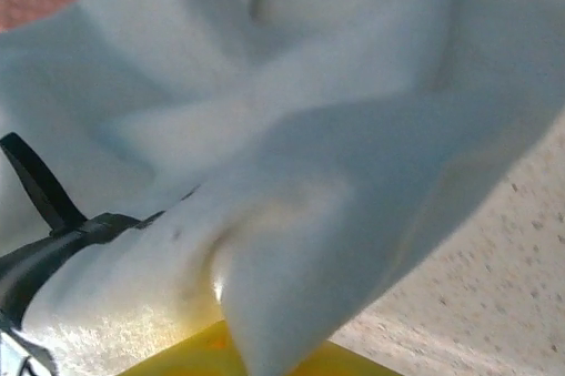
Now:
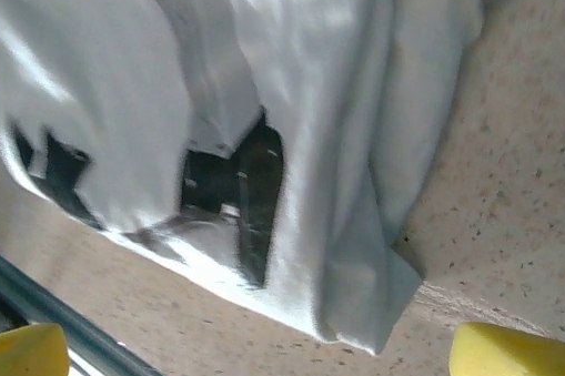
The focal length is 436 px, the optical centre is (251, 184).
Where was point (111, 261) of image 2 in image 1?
hidden
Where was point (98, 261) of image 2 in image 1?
hidden
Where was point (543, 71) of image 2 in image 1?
out of view
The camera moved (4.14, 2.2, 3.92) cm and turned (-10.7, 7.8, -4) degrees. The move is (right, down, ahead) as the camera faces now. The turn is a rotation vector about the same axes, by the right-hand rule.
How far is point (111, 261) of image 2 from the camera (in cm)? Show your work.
In image 1: hidden, so can't triangulate
Depth: about 33.0 cm
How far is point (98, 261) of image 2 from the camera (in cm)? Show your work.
In image 1: hidden, so can't triangulate
Depth: about 34.1 cm
